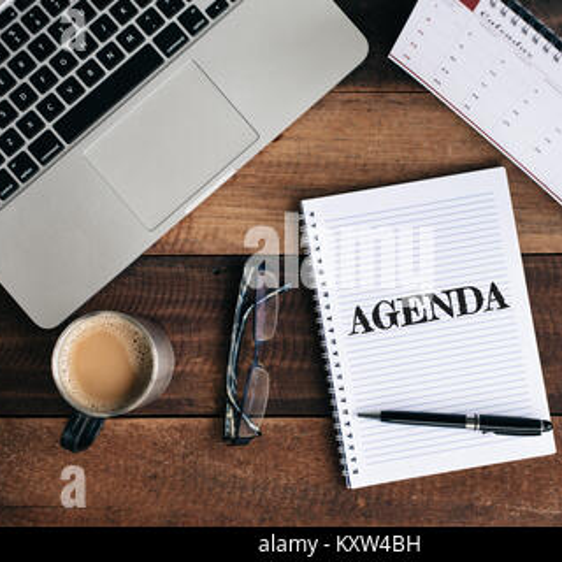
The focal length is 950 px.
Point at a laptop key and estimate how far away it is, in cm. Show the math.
Position in the image: (108, 93)
Edges: (60, 136), (157, 53)
Size in the image = √((157 − 60)² + (136 − 53)²) = 128 px
True size ≈ 8.9 cm
Distance from the camera = focal length × true size ÷ size in the image = 950 × 8.9 ÷ 128 = 66.1 cm
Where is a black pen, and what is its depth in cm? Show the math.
Position in the image: (466, 422)
Edges: (359, 415), (552, 429)
Size in the image = √((552 − 359)² + (429 − 415)²) = 194 px
True size ≈ 14.1 cm
Distance from the camera = focal length × true size ÷ size in the image = 950 × 14.1 ÷ 194 = 69.0 cm
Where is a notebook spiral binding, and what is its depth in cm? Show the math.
Position in the image: (331, 350)
Edges: (302, 213), (348, 476)
Size in the image = √((348 − 302)² + (476 − 213)²) = 267 px
True size ≈ 19.6 cm
Distance from the camera = focal length × true size ÷ size in the image = 950 × 19.6 ÷ 267 = 69.7 cm
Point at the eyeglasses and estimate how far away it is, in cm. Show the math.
Position in the image: (260, 332)
Edges: (239, 443), (262, 260)
Size in the image = √((262 − 239)² + (443 − 260)²) = 184 px
True size ≈ 13.6 cm
Distance from the camera = focal length × true size ÷ size in the image = 950 × 13.6 ÷ 184 = 70.2 cm
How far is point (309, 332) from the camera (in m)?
0.708
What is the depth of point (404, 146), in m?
0.707
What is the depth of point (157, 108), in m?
0.671
